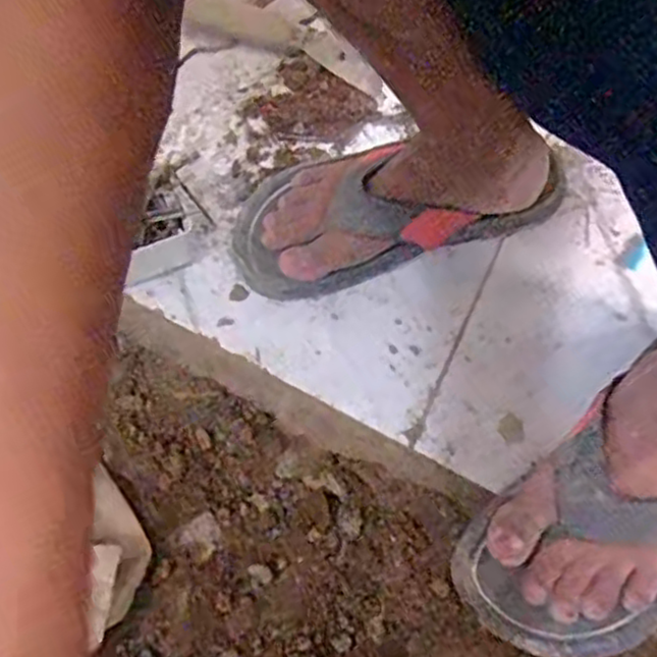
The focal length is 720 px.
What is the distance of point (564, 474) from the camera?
50.6cm

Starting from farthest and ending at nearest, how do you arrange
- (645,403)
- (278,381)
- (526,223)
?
(526,223) > (278,381) > (645,403)

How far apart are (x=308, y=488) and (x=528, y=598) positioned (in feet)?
0.750

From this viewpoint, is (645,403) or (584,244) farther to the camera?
(584,244)

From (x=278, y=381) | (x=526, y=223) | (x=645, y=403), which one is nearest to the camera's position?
(x=645, y=403)

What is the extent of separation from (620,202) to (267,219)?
31.2cm

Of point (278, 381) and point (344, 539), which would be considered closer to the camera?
point (278, 381)

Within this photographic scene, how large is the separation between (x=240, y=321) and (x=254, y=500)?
0.611 feet

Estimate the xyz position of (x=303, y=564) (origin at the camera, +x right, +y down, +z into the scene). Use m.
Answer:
(-0.026, 0.206, 0.669)

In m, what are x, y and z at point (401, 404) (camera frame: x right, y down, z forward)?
(0.054, 0.055, 0.565)

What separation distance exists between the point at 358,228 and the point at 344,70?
22.4 centimetres

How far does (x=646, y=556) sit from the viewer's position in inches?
19.83

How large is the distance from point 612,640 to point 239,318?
33.1 cm

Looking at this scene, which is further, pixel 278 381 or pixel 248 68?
pixel 248 68

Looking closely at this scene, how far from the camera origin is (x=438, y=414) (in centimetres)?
56.4

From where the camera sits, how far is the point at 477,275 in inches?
24.10

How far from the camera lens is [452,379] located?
577mm

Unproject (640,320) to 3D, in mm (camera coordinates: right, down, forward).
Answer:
(247, -11, 606)

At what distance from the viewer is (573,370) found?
1.922ft

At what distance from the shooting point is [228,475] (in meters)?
0.669

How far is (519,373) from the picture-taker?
583 mm

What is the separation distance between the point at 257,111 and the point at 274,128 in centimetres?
2.6

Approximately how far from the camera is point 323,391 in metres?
0.560
